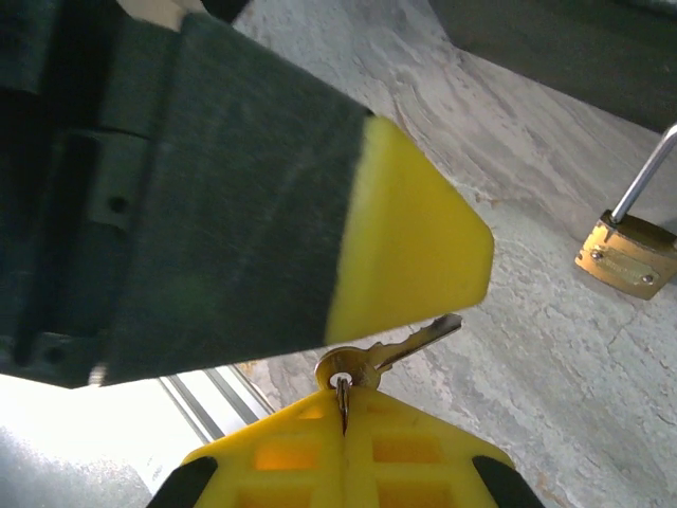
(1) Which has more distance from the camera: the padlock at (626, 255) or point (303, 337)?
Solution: The more distant is the padlock at (626, 255).
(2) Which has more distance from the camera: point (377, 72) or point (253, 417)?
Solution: The more distant is point (253, 417).
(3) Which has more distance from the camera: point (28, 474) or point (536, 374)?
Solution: The more distant is point (28, 474).
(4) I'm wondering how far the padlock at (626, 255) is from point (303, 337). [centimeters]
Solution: roughly 14.0 cm
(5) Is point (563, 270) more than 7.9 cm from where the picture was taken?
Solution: Yes
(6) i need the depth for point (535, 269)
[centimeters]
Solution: Roughly 18.1 cm from the viewpoint.
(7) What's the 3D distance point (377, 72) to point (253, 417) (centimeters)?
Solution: Around 21.5 cm.
